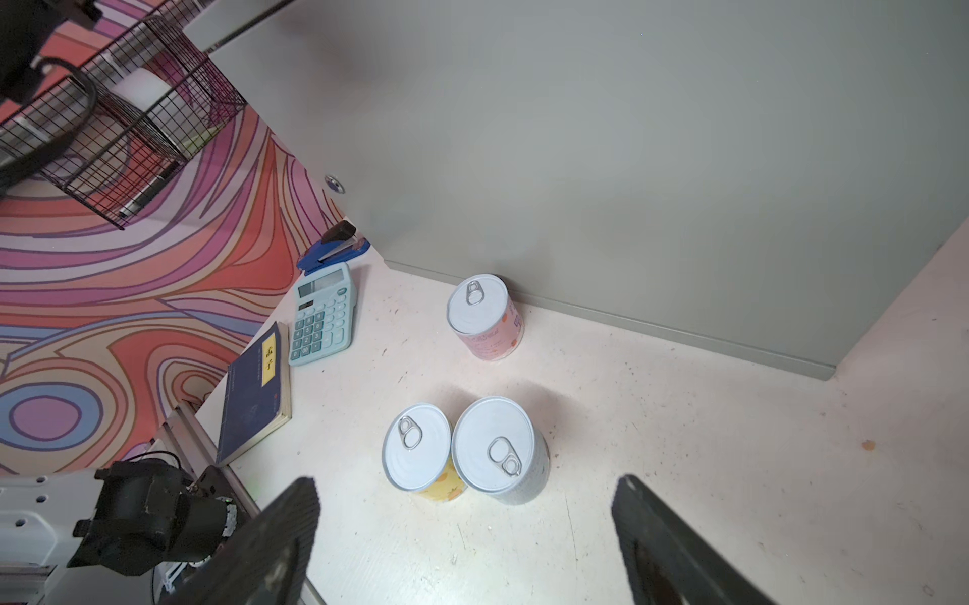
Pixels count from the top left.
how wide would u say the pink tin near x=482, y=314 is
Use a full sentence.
The width of the pink tin near x=482, y=314 is 2.7 inches.
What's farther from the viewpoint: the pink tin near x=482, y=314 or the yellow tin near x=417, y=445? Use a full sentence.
Depth comparison of the pink tin near x=482, y=314 and the yellow tin near x=417, y=445: the farther is the pink tin.
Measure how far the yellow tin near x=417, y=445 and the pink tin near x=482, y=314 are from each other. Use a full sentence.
The distance separating the yellow tin near x=417, y=445 and the pink tin near x=482, y=314 is roughly 5.5 inches.
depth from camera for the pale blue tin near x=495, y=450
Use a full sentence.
In camera coordinates, the pale blue tin near x=495, y=450 has a depth of 11.3 inches.
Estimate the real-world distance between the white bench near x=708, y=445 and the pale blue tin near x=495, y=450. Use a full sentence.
In the real scene, the white bench near x=708, y=445 and the pale blue tin near x=495, y=450 are separated by 6.8 inches, point to point.
